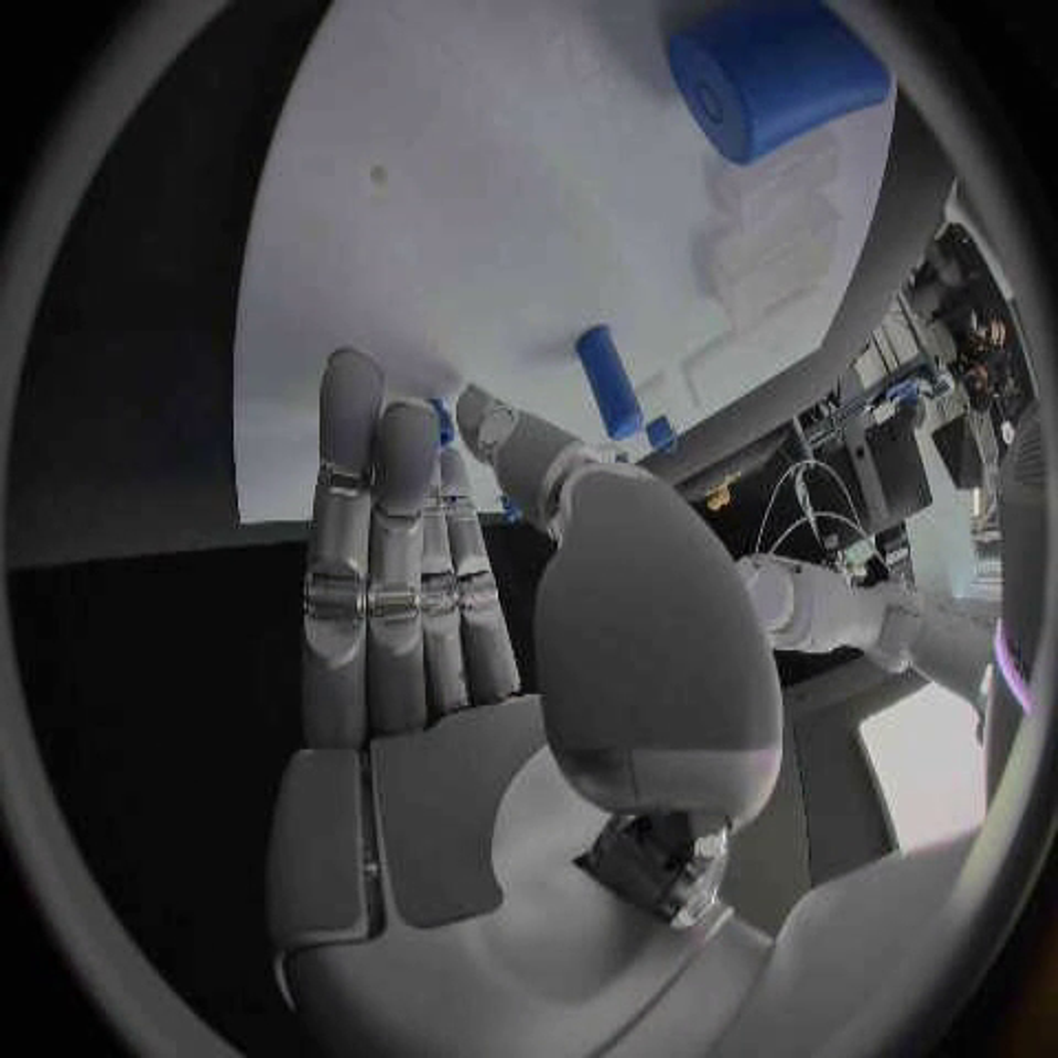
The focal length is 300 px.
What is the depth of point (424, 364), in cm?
10.4
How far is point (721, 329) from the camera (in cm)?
14.9
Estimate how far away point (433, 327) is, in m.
0.09
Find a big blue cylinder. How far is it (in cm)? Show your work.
Location: (622, 417)
Edge pixels: (589, 328), (629, 436)
Span in pixels = √((629 − 589)² + (436 − 328)²) = 115 px
Physical span ≈ 4.0 cm
Depth = focal length × physical span / span in pixels = 300 × 4.0 / 115 = 10.4 cm
